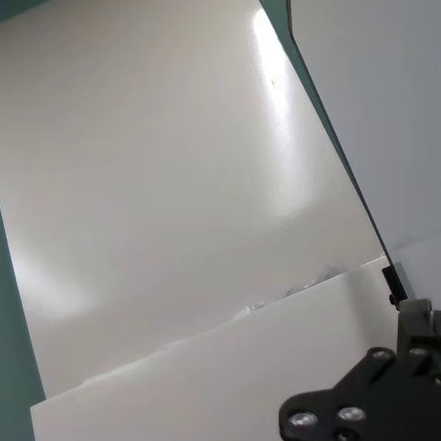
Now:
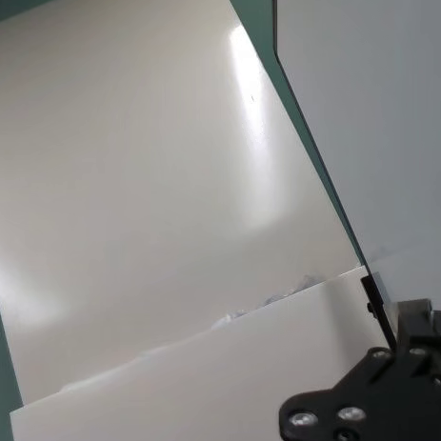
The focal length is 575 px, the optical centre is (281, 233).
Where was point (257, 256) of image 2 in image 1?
[278, 247]
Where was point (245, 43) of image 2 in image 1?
[266, 28]
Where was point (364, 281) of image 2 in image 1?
[385, 272]
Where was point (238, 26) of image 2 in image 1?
[259, 10]
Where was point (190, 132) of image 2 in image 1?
[209, 120]
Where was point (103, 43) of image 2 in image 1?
[122, 31]
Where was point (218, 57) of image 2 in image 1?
[238, 42]
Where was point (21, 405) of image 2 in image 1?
[43, 398]
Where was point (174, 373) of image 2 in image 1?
[193, 367]
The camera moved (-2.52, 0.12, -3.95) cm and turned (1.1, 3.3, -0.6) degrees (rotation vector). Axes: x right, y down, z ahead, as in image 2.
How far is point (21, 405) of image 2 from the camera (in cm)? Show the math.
Same point in image 1: (43, 398)
Lens distortion: small
Corrected for the turn = (43, 398) rotated by (-1.1, -3.3, 0.6) degrees = (0, 412)
Disparity in x = 0 - 21 = -21 px
Pixels from centre = 0 - 281 = -281 px
Depth = (focal length · move right - pixels from centre · move ahead) / disparity = (575 · (-2.52) - (-281) · (-3.95)) / (-21) = (-1449 - 1109.95) / (-21) = -2558.95 / (-21) = 121.9 cm
